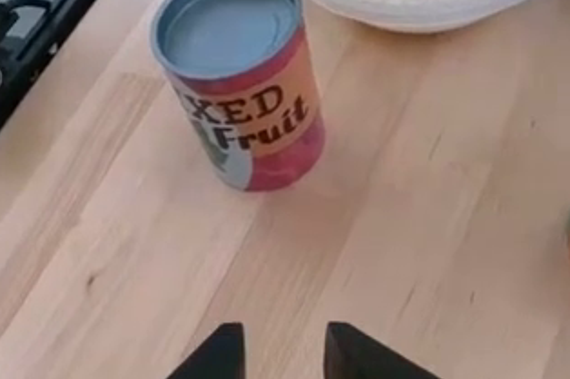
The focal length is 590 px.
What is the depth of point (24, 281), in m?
0.312
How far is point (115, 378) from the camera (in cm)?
27.4
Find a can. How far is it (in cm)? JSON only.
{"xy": [231, 49], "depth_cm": 23.8}
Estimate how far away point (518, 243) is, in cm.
25.3
